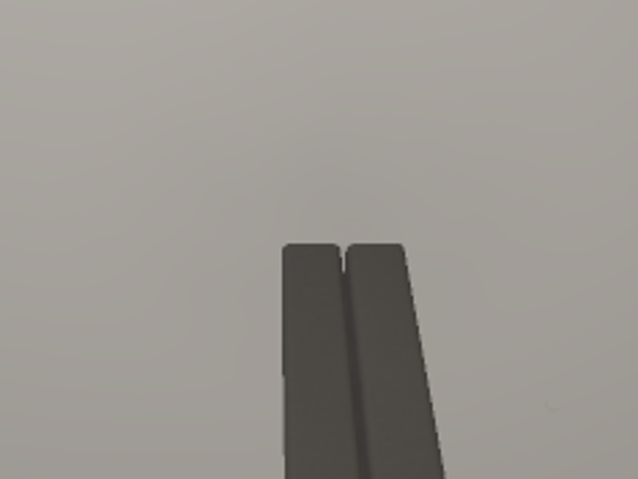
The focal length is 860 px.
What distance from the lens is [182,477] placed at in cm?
17.0

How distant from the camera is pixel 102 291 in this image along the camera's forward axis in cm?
14.6

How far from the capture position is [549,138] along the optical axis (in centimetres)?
13.5

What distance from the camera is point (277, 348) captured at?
0.154 metres

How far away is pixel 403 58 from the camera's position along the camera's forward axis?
0.126 metres

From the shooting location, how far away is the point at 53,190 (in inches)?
5.30
